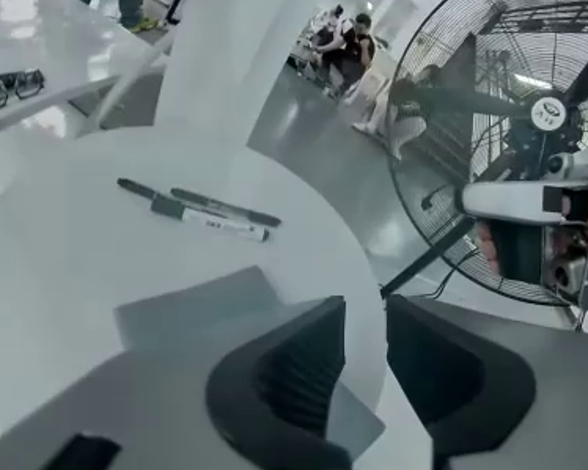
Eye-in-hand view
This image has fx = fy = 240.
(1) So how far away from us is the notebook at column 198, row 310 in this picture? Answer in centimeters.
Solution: 24.5
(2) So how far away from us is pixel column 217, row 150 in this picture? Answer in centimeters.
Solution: 38.9
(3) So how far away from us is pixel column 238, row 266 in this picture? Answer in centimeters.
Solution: 29.5
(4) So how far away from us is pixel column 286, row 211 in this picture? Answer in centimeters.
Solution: 38.2
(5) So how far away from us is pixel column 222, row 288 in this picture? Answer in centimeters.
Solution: 27.1
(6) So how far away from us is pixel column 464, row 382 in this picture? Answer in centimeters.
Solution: 5.3
